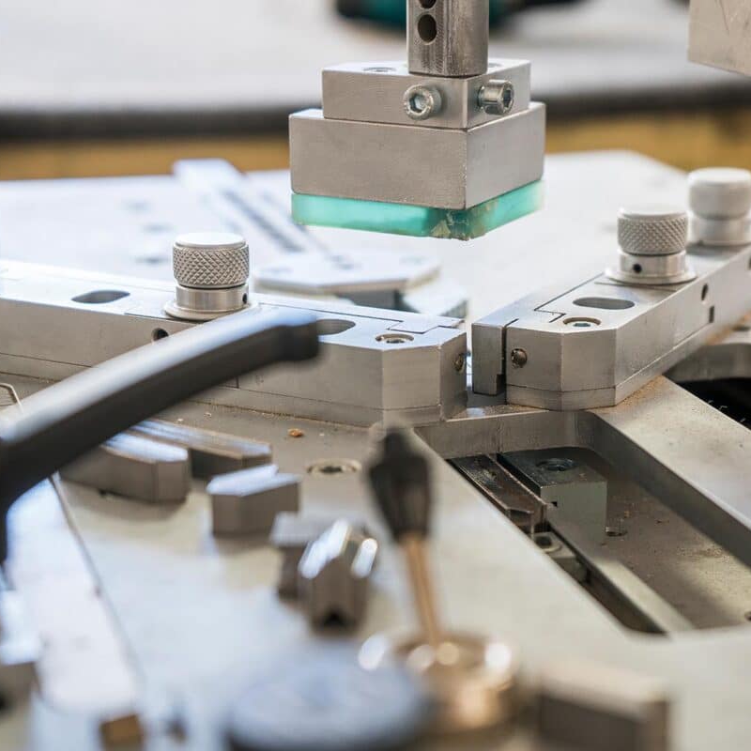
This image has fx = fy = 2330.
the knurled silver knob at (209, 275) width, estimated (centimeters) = 2
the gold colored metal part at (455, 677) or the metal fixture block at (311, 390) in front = gold colored metal part
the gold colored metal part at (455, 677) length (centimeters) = 3
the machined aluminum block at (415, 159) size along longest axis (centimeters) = 6
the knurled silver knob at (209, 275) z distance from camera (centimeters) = 56
